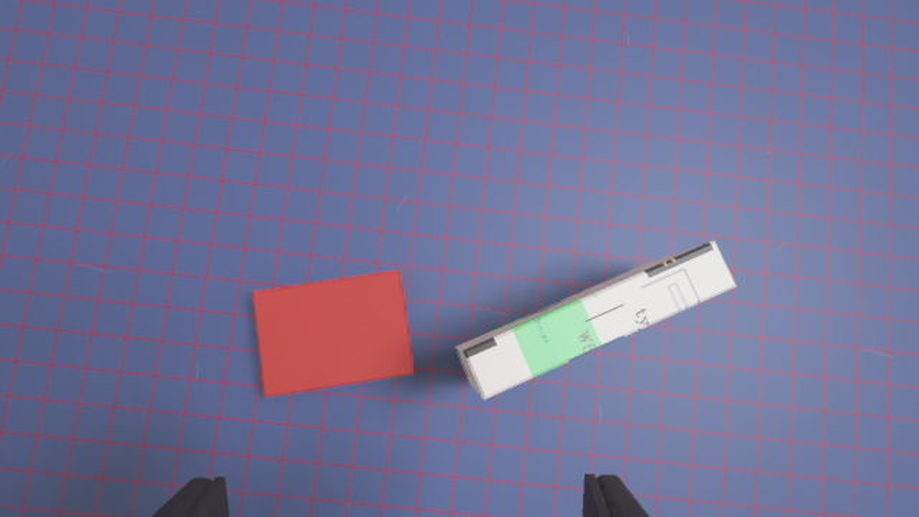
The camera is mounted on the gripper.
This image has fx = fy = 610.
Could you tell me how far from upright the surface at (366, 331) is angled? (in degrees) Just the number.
90
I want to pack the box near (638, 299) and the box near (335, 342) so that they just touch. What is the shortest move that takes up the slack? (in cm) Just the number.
1.6
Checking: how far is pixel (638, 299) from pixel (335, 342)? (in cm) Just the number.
10.9
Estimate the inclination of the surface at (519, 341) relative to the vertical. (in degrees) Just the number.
90
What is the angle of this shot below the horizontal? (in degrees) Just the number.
82
